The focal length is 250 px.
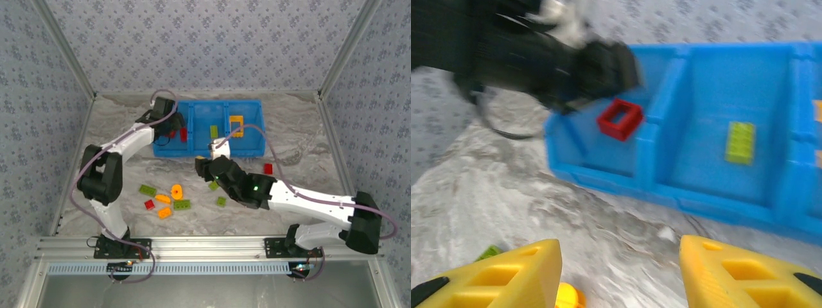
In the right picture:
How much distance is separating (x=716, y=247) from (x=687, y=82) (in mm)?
341

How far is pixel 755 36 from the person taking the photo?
1.678ft

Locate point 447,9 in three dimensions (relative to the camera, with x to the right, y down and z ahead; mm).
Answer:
(-99, -84, 145)

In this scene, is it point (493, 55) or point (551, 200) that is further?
point (551, 200)

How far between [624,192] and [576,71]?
167 mm

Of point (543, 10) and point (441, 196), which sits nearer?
point (543, 10)

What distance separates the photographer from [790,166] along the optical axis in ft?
0.747

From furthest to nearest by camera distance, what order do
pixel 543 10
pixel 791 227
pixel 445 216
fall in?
pixel 445 216
pixel 791 227
pixel 543 10

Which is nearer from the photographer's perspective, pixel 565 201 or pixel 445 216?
pixel 565 201

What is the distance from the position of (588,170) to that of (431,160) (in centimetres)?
47.0

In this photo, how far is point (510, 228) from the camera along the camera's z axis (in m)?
0.390

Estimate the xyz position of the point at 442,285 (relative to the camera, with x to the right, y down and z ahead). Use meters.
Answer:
(-0.043, 0.032, 0.061)

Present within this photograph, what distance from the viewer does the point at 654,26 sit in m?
0.579

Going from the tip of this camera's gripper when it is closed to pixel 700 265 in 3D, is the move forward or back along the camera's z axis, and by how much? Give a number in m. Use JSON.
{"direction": "back", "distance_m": 0.021}

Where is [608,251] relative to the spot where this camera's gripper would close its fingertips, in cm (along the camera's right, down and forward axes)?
(-1.3, 9.4, 23.7)

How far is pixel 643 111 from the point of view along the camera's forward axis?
1.536 feet

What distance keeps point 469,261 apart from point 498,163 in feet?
0.601

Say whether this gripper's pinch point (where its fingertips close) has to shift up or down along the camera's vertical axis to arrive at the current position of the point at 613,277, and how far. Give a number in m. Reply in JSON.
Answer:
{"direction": "down", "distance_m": 0.117}

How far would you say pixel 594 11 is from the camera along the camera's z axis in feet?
1.984

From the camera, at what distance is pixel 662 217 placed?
1.119 feet

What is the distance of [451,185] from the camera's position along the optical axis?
485mm

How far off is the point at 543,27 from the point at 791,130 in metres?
0.255

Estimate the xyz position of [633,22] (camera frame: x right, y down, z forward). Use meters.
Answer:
(0.037, -0.312, 0.591)

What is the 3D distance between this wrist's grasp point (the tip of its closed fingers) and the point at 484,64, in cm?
16.4

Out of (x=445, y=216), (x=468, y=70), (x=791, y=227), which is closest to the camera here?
(x=468, y=70)

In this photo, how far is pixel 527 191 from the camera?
1.404 ft

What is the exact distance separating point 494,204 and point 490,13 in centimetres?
33.8
